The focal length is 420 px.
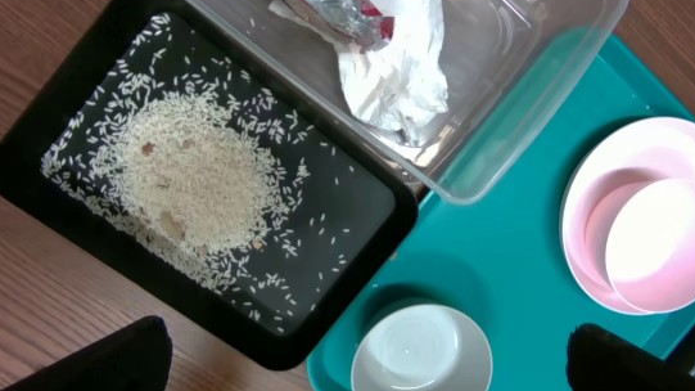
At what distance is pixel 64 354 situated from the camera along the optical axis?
14.48 inches

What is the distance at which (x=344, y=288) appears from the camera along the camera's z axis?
372mm

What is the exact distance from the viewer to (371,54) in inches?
12.20

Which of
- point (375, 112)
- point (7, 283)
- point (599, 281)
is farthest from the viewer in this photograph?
point (599, 281)

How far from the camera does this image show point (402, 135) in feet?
1.122

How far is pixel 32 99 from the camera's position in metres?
0.334

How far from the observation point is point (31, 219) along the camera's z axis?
34.9 cm

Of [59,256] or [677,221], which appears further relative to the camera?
[677,221]

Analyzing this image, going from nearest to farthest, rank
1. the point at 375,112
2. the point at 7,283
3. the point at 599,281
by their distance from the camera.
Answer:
the point at 375,112
the point at 7,283
the point at 599,281

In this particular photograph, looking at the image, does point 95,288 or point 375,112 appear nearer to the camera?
point 375,112

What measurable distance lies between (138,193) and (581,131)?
1.277 ft

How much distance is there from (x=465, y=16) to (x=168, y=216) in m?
0.298

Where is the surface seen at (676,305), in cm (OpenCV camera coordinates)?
(31.8, 10.6, 38.2)

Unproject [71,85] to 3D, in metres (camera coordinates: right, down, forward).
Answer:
(-0.212, -0.085, 0.331)

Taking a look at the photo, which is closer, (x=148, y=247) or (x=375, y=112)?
(x=375, y=112)

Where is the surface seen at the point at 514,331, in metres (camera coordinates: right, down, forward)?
(0.162, 0.131, 0.395)

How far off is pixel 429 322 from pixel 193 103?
0.278 metres

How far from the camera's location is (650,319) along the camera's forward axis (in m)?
0.406

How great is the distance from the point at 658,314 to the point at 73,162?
559mm

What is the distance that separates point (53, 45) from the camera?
0.329 metres

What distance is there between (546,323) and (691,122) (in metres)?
0.226

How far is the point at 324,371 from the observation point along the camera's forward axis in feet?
1.258

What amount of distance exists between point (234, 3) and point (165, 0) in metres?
0.052
